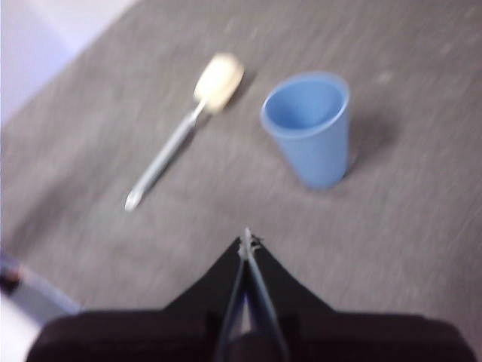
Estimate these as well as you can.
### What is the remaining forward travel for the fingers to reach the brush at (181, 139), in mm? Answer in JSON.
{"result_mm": 387}

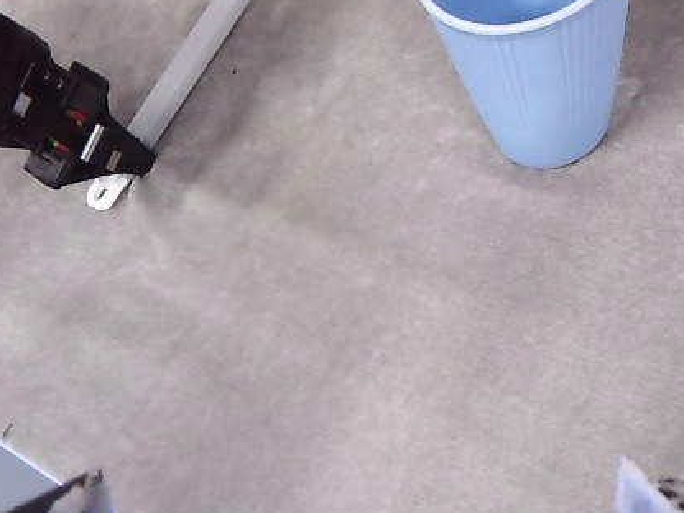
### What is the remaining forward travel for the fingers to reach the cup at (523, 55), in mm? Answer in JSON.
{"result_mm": 173}

